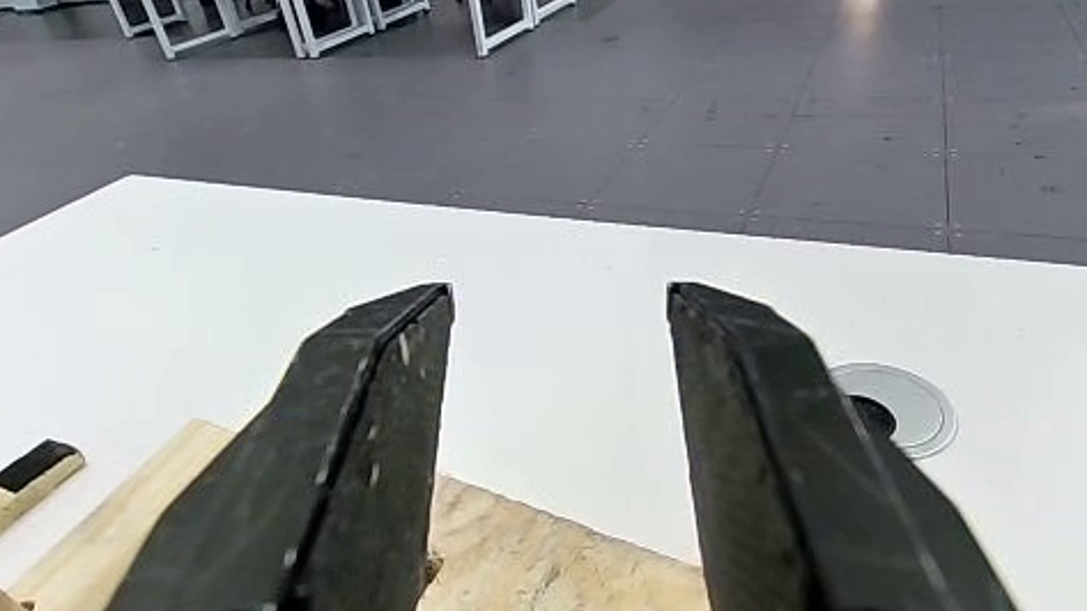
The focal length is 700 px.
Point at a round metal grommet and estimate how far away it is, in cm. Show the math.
Pixel: (899, 400)
Endpoints: (854, 366), (949, 443)
Size in pixels = sqrt((949 - 854)^2 + (443 - 366)^2) = 122 px
True size: about 5.0 cm
Distance = focal length * true size / size in pixels = 700 * 5.0 / 122 = 28.7 cm
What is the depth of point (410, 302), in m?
0.084
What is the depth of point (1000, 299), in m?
0.344
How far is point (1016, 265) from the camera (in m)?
0.364
